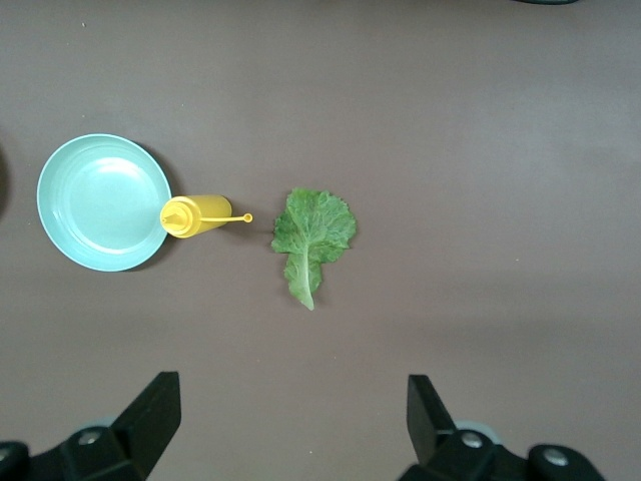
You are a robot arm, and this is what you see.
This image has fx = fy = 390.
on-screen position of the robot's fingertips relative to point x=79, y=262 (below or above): Below.
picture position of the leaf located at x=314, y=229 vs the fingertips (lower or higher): Higher.
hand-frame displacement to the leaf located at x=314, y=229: Right 0.3 cm, up 3.1 cm, forward 40.8 cm.
